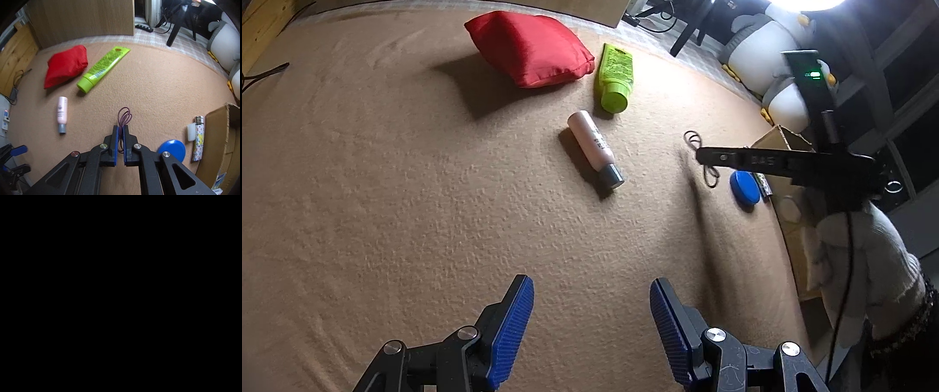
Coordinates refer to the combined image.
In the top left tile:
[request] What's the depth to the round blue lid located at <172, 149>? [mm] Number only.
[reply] 113
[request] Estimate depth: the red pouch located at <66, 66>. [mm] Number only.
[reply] 171
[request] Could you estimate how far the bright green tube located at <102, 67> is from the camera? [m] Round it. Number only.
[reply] 0.18
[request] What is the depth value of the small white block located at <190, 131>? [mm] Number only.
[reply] 116
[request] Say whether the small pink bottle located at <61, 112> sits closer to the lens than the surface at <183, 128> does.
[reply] No.
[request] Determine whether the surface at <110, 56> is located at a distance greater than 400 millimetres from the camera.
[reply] No.
